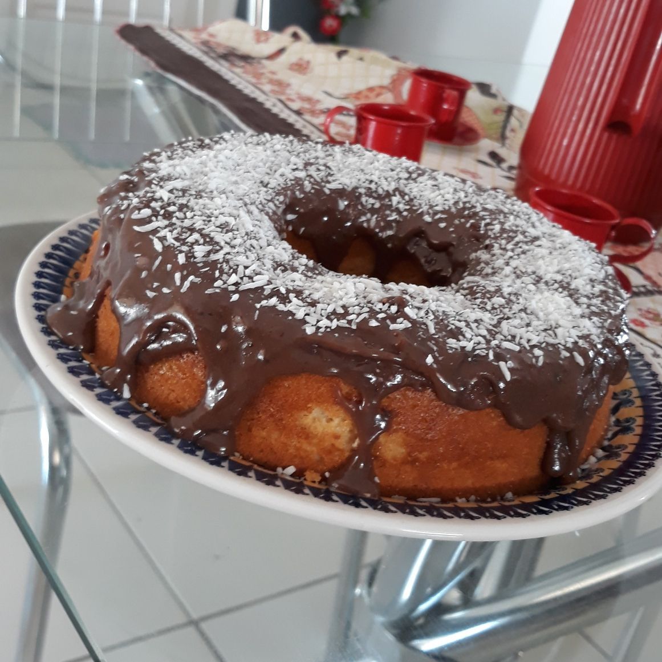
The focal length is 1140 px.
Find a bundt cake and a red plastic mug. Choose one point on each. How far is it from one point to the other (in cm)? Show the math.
Bundt cake: pixel (349, 320), depth: about 48.1 cm
Red plastic mug: pixel (590, 219), depth: about 69.5 cm
Offset across the image: about 16.3 cm
Depth offset = 69.5 - 48.1 = 21.4 cm
Straight-line distance = sqrt(offset across the image^2 + depth offset^2) = sqrt(16.3^2 + 21.4^2) = 26.9 cm
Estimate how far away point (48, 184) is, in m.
0.73
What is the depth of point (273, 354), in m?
0.48
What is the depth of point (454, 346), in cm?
48.3
